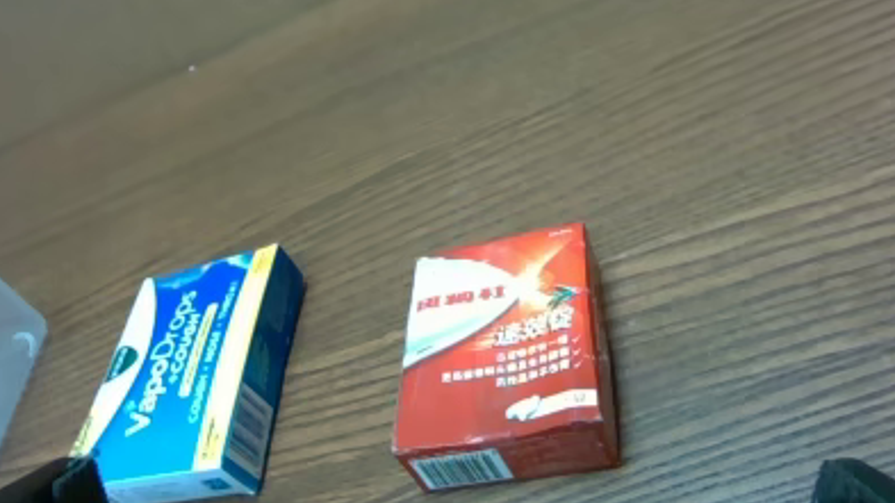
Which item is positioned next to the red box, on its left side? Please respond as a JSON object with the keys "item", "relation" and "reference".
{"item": "blue VapoDrops box", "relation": "next to, on the left of", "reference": "red box"}
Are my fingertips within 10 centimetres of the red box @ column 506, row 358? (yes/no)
No.
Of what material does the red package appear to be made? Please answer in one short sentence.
The red package appears to be made of thin cardboard.
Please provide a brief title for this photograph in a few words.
Two Medicine Boxes on a Wood-Grain Surface
